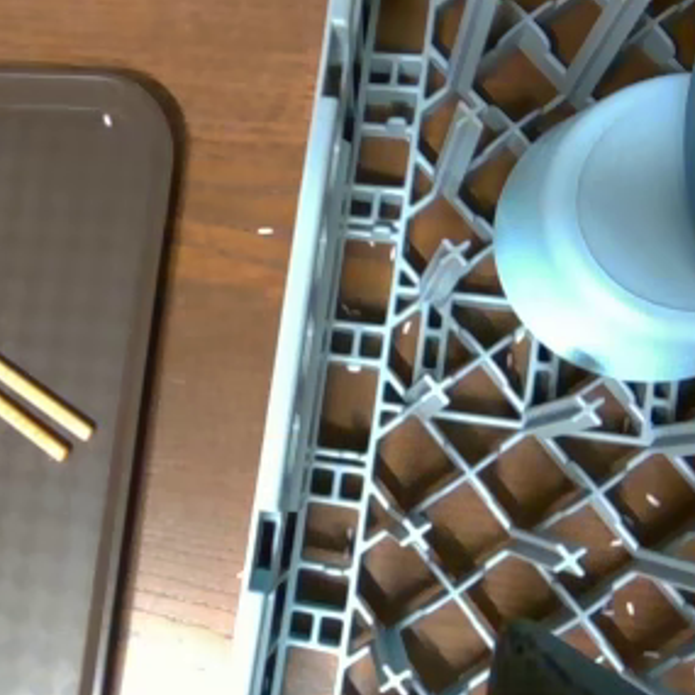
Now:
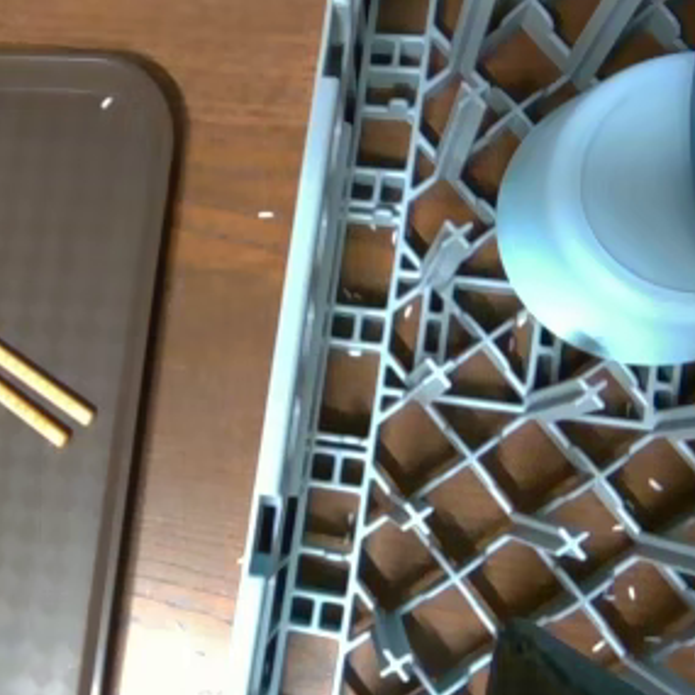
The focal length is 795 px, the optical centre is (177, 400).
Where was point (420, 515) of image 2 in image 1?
[419, 531]
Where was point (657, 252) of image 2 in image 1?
[652, 270]
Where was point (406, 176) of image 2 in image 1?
[404, 194]
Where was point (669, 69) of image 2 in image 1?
[665, 89]
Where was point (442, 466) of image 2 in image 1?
[441, 482]
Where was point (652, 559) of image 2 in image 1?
[650, 575]
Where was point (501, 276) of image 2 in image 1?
[499, 293]
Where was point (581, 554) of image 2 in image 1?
[579, 570]
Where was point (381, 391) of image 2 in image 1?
[380, 406]
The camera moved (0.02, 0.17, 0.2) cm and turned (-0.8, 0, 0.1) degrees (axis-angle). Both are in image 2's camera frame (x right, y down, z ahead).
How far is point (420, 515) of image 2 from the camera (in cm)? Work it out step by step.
In image 1: (419, 531)
Lens distortion: small
With the camera's turn undone = (419, 531) rotated by (0.8, 0, -0.1) degrees = (419, 519)
Parallax in y = 519 − 515 = 4 px, too small to triangulate
Estimated depth ≈ 35.6 cm
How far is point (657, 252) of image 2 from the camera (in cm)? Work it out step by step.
In image 1: (652, 270)
Lens distortion: small
With the camera's turn undone = (652, 270) rotated by (0.8, 0, -0.1) degrees = (653, 258)
Parallax in y = 258 − 252 = 6 px, too small to triangulate
Estimated depth ≈ 27.2 cm
